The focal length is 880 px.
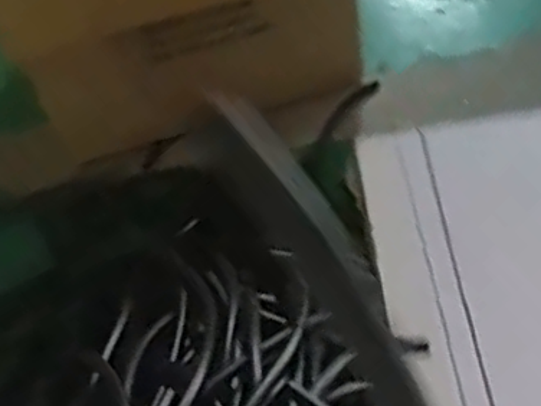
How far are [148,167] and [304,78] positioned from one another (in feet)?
0.936

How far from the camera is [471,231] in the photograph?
982mm

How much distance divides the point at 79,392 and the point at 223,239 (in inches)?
13.94

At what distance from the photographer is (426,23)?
61.51 inches

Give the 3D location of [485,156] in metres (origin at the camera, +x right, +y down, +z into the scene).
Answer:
(0.236, -0.052, 0.943)

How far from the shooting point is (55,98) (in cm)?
143.1

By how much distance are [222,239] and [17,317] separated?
310 mm

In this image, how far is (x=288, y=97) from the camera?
1.395m

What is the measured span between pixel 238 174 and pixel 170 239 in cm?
13.2

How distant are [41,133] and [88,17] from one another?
0.300 metres

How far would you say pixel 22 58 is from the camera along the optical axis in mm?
1356

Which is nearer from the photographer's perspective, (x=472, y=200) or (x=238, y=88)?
(x=472, y=200)

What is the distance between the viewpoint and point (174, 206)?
125.3cm

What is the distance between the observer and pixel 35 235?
142.6 cm

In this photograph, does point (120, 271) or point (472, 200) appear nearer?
point (472, 200)

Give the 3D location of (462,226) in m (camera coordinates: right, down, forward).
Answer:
(0.218, 0.026, 0.980)

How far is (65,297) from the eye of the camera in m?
1.262

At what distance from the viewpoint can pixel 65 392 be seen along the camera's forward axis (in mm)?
933

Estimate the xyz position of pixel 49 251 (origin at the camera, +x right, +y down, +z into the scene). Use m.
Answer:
(-0.345, 0.072, 1.415)

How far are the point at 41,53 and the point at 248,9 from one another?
0.327 m
